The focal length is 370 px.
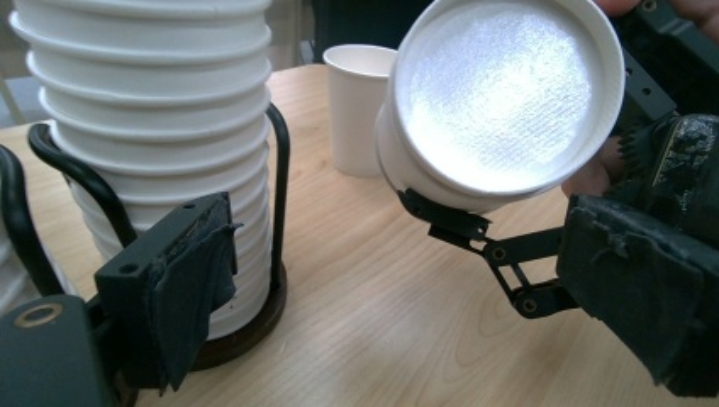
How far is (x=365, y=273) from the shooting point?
10.81 inches

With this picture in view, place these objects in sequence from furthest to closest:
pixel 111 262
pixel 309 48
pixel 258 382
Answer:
pixel 309 48 > pixel 258 382 > pixel 111 262

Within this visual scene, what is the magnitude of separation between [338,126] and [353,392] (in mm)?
231

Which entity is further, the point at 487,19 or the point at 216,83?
the point at 216,83

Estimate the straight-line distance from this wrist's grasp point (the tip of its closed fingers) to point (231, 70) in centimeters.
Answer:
8.1

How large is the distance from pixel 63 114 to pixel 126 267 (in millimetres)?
98

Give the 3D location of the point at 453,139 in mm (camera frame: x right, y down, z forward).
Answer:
(28, -19, 110)

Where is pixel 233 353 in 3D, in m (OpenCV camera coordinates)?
(-0.072, 0.085, 0.209)

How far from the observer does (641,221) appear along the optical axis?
0.08 metres

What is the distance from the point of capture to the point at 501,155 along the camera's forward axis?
0.11 metres

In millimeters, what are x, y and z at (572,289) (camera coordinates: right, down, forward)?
(54, 21, 92)

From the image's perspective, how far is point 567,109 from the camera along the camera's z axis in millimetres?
108

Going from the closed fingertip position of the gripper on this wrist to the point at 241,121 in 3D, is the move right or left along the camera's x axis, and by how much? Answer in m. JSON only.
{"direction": "left", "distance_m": 0.056}

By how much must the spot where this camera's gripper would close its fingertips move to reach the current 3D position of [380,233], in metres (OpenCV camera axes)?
(0.009, 0.017, 0.199)

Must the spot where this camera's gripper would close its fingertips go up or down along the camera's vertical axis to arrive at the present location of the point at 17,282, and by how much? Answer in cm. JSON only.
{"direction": "down", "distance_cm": 1.9}

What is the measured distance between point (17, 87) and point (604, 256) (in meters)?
1.71

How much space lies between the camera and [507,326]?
25.0 cm

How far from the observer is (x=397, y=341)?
0.23m

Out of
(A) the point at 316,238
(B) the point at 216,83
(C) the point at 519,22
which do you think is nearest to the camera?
(C) the point at 519,22

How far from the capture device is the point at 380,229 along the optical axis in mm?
315

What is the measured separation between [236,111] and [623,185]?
0.15 meters

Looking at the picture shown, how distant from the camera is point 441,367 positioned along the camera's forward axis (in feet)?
0.73

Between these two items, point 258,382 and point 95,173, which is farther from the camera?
point 258,382

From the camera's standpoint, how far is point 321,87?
0.56 meters

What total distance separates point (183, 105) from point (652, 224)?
0.446 ft

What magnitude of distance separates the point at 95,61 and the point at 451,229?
14.0 cm

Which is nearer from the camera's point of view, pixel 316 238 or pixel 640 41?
pixel 640 41
